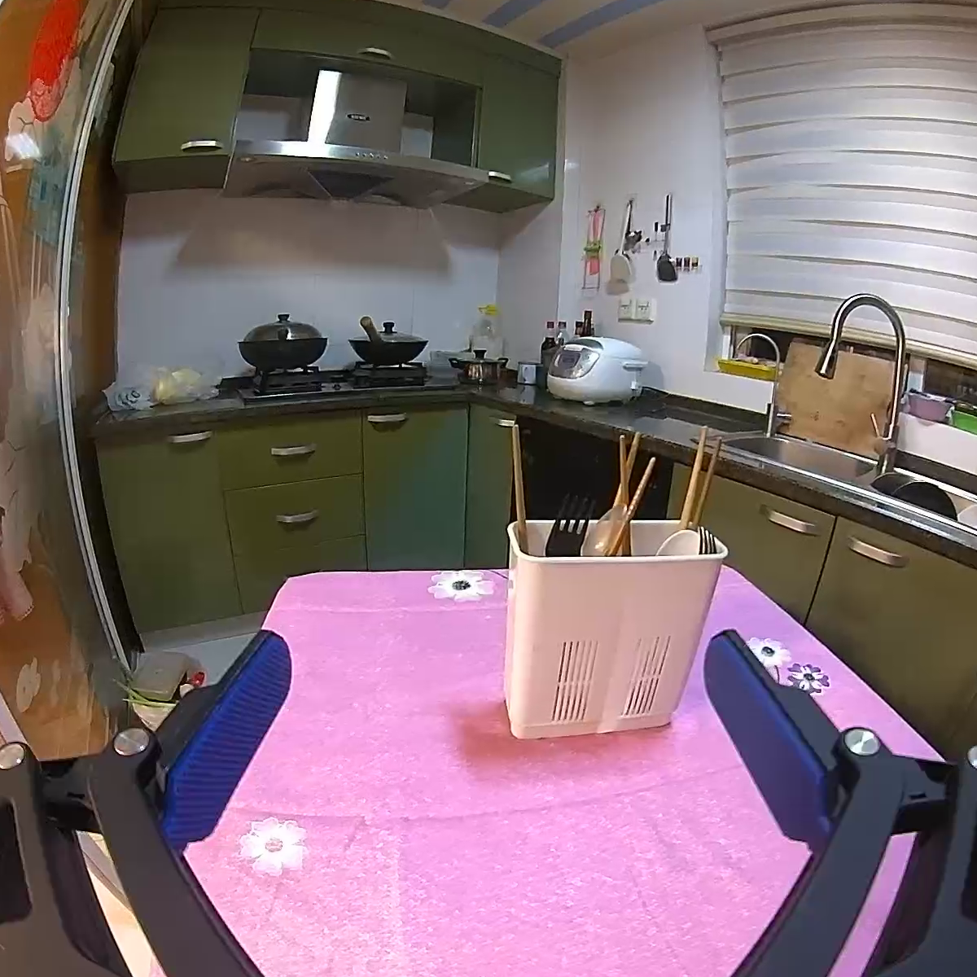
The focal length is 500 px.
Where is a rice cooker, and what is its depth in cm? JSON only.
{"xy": [589, 369], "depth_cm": 147.2}
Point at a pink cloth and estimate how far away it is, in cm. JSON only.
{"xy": [440, 865], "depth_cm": 23.6}
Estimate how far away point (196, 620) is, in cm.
143.1
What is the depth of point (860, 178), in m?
0.969
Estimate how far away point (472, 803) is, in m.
0.286
